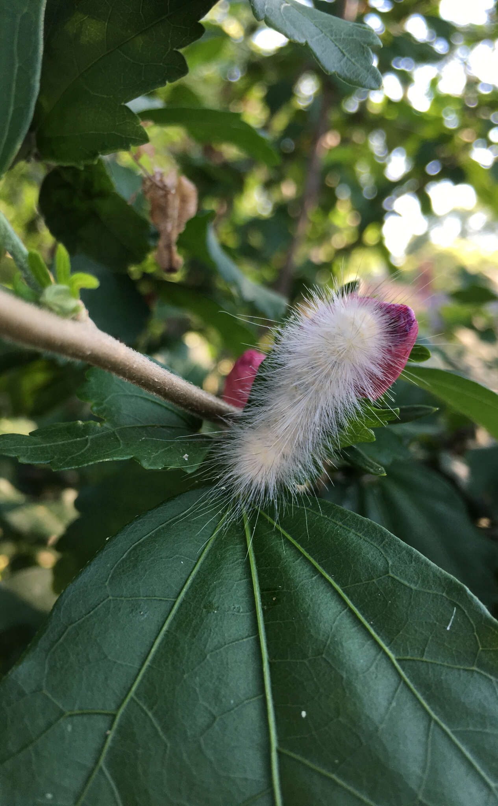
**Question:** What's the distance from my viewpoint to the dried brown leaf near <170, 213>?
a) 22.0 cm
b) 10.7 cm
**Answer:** a)

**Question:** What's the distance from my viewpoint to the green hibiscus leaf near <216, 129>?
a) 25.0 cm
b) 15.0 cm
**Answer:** a)

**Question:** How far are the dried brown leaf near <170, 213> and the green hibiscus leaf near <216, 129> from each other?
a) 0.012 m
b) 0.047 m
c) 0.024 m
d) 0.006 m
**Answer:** b)

